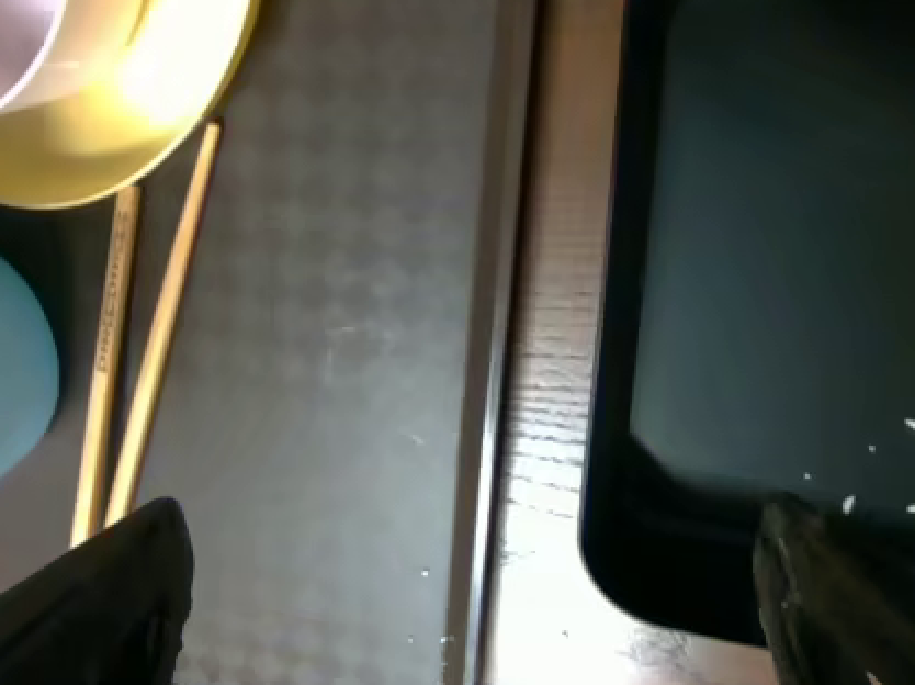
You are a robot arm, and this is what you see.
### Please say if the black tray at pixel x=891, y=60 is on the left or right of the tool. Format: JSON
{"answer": "right"}

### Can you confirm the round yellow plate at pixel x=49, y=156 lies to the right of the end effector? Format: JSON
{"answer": false}

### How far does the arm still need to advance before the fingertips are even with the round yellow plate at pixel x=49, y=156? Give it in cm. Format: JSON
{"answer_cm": 18.4}

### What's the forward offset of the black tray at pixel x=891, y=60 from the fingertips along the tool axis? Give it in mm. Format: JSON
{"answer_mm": 126}

